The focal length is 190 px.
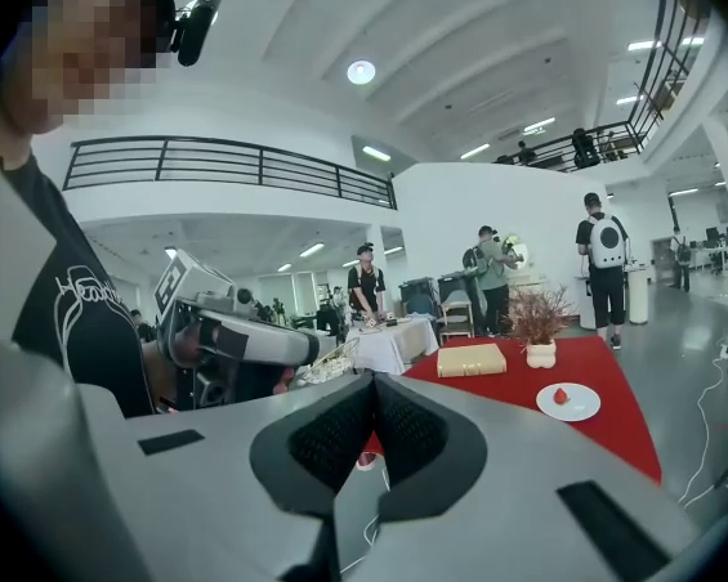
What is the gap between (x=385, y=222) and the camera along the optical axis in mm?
4162

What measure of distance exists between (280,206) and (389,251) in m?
3.048

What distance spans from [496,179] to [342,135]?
3.461 meters

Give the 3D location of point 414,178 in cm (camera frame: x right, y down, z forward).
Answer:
(111.0, -253.8, 390.6)

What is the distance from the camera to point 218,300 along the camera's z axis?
194 millimetres

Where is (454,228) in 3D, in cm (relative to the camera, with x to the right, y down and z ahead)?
(172.3, -119.7, 340.1)

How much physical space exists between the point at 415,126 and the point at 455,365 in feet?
22.110

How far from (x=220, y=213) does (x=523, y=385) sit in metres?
3.403

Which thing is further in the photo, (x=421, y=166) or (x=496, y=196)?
(x=421, y=166)

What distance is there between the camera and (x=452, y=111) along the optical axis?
3.999 meters

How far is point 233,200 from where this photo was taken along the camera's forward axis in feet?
7.866

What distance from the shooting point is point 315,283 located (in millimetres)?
6123

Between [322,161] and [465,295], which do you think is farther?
[322,161]

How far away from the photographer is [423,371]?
67.4 cm

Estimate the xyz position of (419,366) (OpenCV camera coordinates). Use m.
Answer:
(0.213, 0.296, 0.719)

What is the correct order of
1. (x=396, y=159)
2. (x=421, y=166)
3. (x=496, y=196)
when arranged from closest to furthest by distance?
1. (x=496, y=196)
2. (x=421, y=166)
3. (x=396, y=159)

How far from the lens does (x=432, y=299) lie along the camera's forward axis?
323.5cm

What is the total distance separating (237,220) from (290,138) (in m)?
1.893

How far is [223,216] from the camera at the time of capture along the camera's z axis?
2.507 m

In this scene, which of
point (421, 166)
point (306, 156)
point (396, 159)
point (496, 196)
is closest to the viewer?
point (496, 196)

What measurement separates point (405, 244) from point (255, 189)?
3.174 metres

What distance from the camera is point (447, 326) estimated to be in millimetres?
2514

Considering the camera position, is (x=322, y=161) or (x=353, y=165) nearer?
(x=322, y=161)
